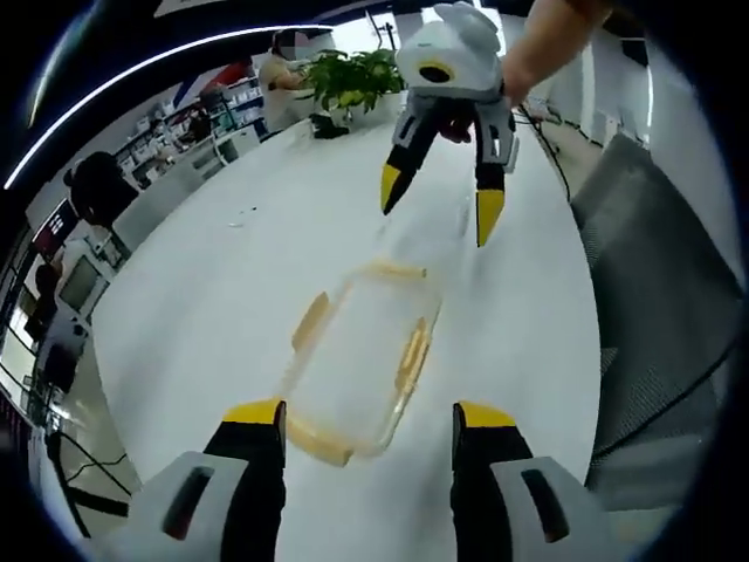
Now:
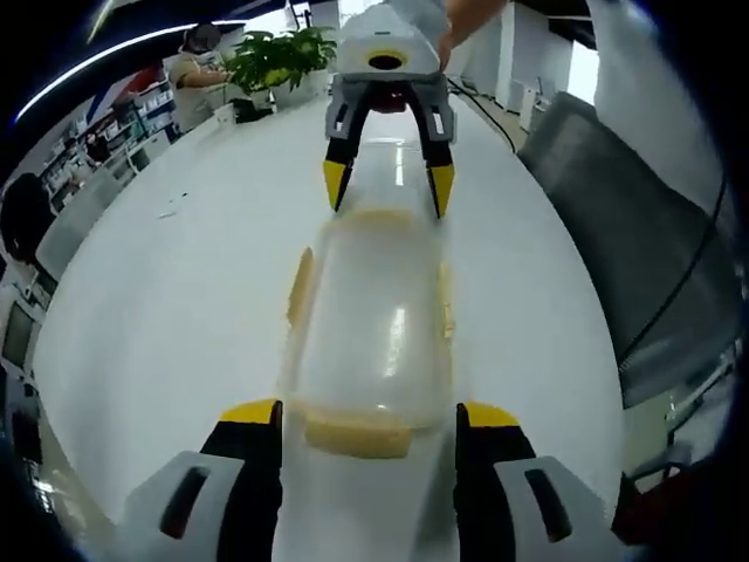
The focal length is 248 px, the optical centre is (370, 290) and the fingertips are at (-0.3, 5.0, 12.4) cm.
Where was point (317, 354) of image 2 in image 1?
[309, 378]
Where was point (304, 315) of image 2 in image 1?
[310, 344]
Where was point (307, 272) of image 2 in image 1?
[319, 311]
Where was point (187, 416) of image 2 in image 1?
[213, 395]
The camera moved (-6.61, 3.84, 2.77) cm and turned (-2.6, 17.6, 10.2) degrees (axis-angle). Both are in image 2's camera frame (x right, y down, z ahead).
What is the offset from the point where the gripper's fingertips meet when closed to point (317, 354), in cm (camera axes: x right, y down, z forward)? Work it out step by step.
In image 1: (309, 378)
Lens distortion: small
With the camera's turn undone = (309, 378) rotated by (2.6, -17.6, -10.2) degrees = (240, 393)
Disparity in x = 240 - 317 = -77 px
Pixels from centre = 240 - 370 = -130 px
Depth = (focal length · move right - pixels from centre · move ahead) / disparity = (248 · (-6.61) - (-130) · 2.77) / (-77) = (-1639.28 - (-360.1)) / (-77) = -1279.18 / (-77) = 16.6 cm
Right of the camera ≈ -3.7 cm
Down from the camera ≈ 4.4 cm
Offset = (right, down, depth) - fingertips = (-3.7, 4.4, 16.6) - (-0.3, 5.0, 12.4) = (-3.4, -0.6, 4.2) cm
Between the fingers? no
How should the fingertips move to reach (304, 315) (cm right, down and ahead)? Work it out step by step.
In image 1: (310, 344)
Lens distortion: small
With the camera's turn undone = (310, 344) rotated by (2.6, -17.6, -10.2) degrees = (233, 357)
Disparity in x = 233 - 304 = -71 px
Pixels from centre = 233 - 370 = -137 px
Depth = (focal length · move right - pixels from centre · move ahead) / disparity = (248 · (-6.61) - (-137) · 2.77) / (-71) = (-1639.28 - (-379.49)) / (-71) = -1259.79 / (-71) = 17.7 cm
Right of the camera = (x - centre x) · depth / focal length = (304 - 370) · 17.7 / 248 = -4.7 cm
Down from the camera = (y - centre y) · depth / focal length = (315 - 290) · 17.7 / 248 = 1.8 cm
Offset = (right, down, depth) - fingertips = (-4.7, 1.8, 17.7) - (-0.3, 5.0, 12.4) = (-4.4, -3.2, 5.3) cm
Between the fingers? no
